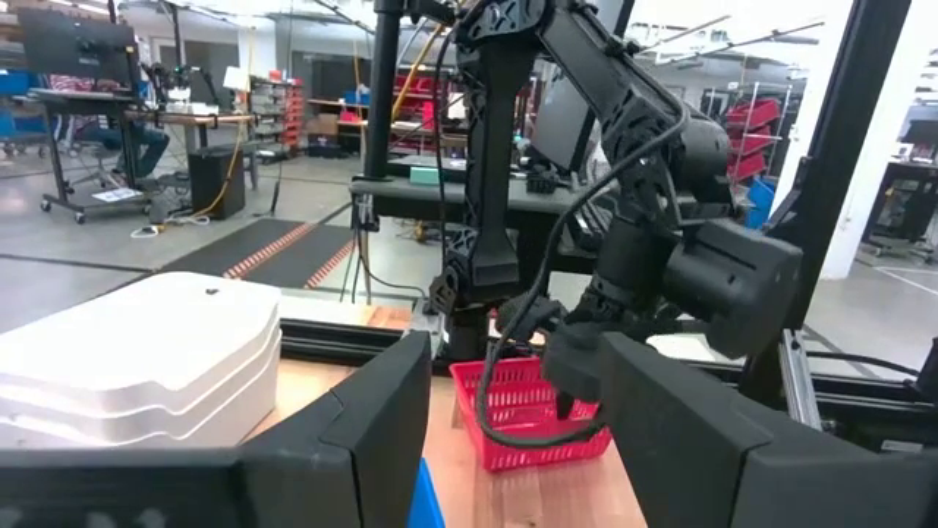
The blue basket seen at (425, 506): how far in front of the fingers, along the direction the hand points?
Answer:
14.0 cm
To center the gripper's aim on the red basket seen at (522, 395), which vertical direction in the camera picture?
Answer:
Down
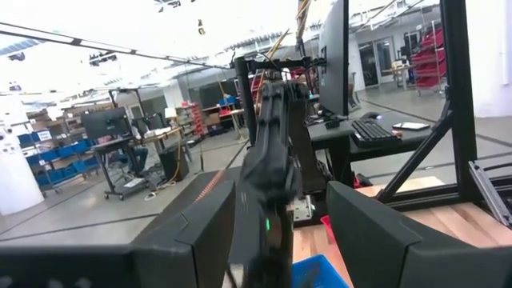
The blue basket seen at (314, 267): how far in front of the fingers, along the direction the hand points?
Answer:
27.3 cm
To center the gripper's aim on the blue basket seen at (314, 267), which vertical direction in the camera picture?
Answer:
Down
